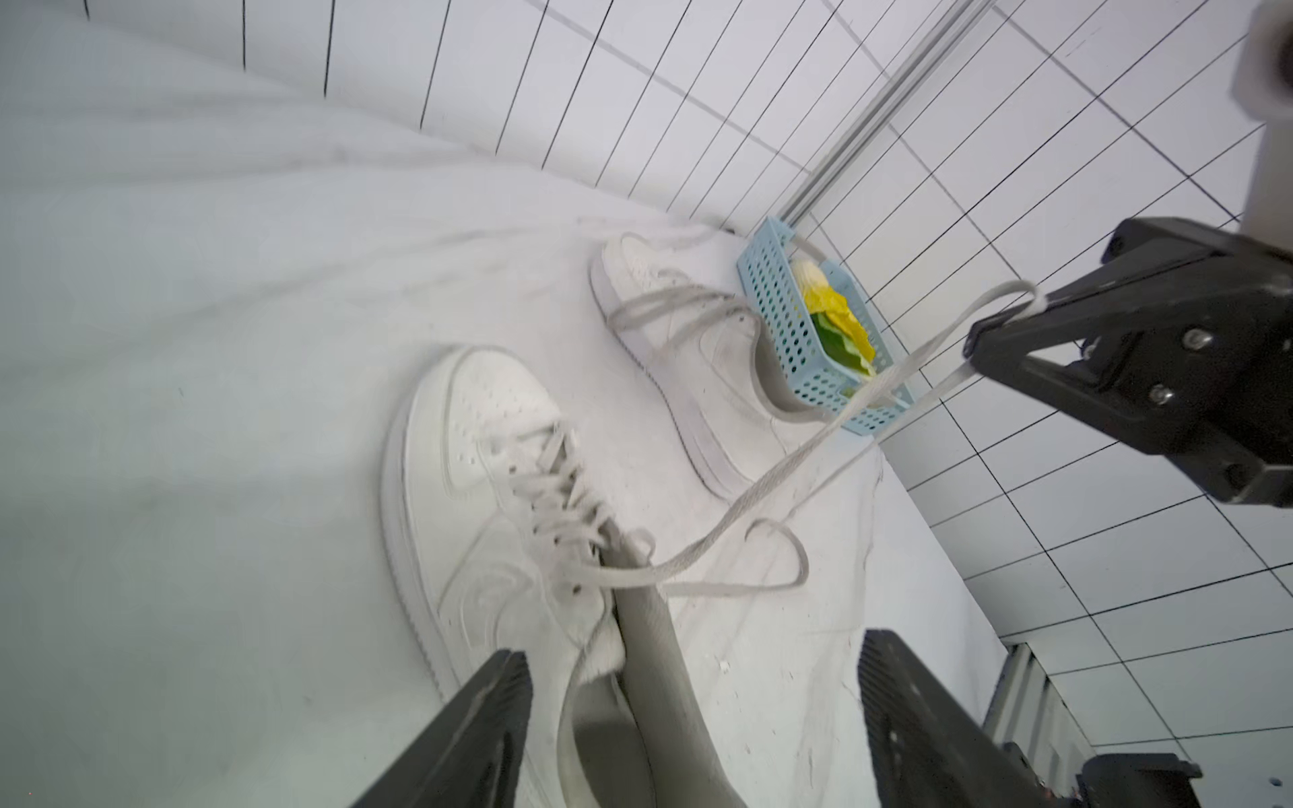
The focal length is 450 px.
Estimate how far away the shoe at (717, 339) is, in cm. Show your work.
True span ≈ 10.6 cm
Opposite edges: (654, 381), (756, 314)
Span in pixels = √((756 − 654)² + (381 − 314)²) = 122 px
Distance = focal length × true span ÷ span in pixels = 450 × 10.6 ÷ 122 = 39.1 cm
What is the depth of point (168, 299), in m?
0.230
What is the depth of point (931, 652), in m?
0.492
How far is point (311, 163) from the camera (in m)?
0.324
